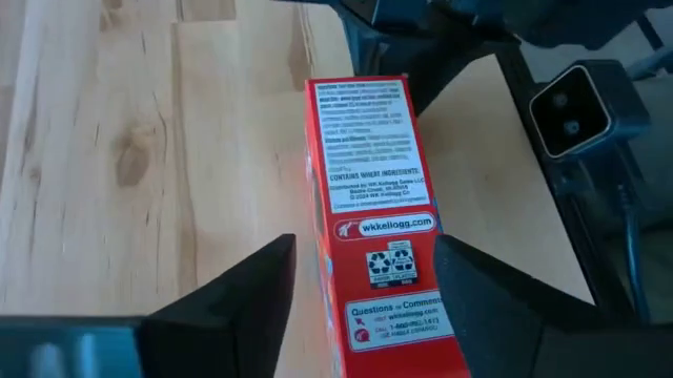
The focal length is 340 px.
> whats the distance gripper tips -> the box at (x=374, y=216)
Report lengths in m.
0.015 meters
